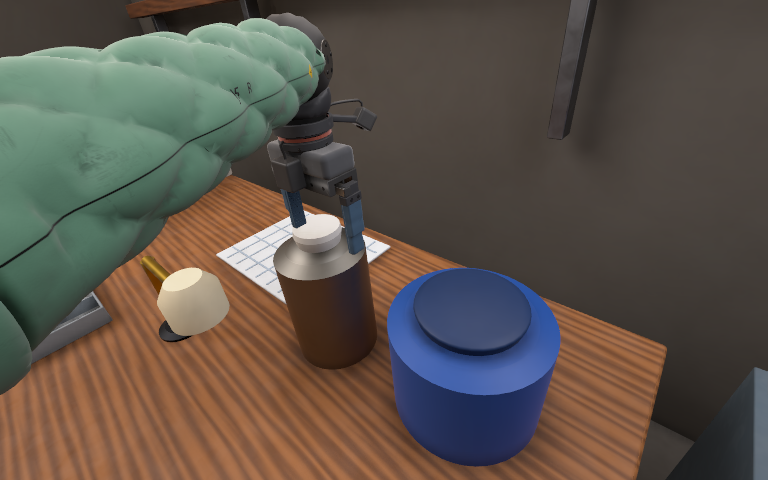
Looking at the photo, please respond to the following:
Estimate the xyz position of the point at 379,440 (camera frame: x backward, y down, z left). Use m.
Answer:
(-0.542, 0.313, 0.007)

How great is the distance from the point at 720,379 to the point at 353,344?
1100 mm

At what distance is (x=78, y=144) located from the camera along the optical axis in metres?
0.12

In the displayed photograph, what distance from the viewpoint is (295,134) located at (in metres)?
0.37

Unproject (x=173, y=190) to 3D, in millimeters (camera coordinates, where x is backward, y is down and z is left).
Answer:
(-162, -23, 98)

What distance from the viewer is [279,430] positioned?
1.866ft

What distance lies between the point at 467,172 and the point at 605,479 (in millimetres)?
941

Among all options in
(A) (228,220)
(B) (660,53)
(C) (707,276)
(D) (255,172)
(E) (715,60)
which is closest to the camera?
(E) (715,60)

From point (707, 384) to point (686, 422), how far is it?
0.19 m

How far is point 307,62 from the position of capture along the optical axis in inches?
11.95

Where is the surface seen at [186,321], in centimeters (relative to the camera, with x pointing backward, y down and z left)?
(-51.5, 12.1, 29.3)

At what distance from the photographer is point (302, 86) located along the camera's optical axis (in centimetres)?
29.5

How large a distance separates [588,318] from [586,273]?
465 millimetres

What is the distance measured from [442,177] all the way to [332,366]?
86.9cm

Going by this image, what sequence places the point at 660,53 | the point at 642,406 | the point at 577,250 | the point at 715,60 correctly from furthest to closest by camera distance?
the point at 577,250 > the point at 660,53 > the point at 715,60 > the point at 642,406

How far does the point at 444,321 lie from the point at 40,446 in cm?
70.5

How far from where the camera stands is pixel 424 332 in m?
0.47

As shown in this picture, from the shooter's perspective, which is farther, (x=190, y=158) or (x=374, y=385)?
(x=374, y=385)

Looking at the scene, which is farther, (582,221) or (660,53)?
(582,221)

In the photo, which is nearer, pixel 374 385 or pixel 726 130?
pixel 374 385

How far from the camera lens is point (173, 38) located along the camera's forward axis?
201 millimetres

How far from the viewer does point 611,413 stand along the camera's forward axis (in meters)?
0.55

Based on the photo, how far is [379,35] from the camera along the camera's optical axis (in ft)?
3.94
